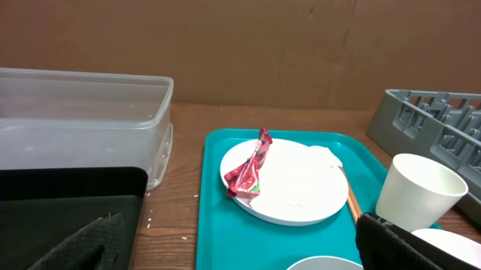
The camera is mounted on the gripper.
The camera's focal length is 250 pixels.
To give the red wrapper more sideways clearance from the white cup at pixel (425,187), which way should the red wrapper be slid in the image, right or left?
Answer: left
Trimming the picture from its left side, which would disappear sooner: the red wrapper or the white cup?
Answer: the red wrapper
